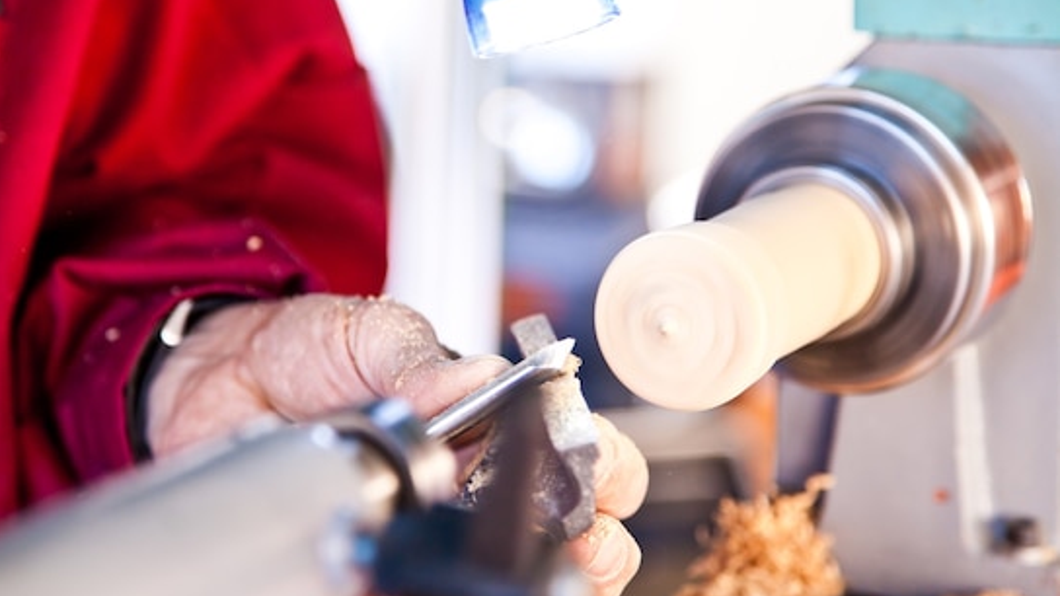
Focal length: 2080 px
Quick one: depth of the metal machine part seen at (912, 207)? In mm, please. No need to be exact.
658mm
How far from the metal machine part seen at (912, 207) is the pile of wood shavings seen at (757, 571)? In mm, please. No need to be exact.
131mm
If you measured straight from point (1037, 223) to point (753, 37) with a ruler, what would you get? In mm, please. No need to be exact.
124mm
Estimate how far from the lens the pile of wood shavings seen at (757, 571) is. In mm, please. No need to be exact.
688mm
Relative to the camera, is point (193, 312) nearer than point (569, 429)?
no
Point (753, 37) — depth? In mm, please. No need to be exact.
740mm
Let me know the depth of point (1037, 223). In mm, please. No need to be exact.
679mm
